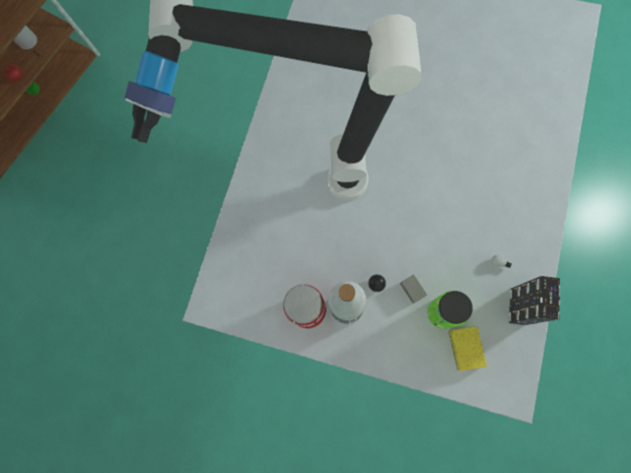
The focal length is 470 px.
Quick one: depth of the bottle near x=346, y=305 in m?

0.88 m

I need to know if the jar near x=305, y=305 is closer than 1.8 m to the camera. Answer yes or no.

yes

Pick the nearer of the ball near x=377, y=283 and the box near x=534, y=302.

the box

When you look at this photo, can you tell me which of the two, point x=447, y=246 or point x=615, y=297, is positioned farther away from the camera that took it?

point x=615, y=297

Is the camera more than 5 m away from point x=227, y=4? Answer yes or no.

no

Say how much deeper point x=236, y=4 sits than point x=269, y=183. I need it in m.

1.09 m

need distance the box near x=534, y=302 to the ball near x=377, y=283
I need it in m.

0.33 m

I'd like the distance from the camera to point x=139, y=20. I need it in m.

2.31 m

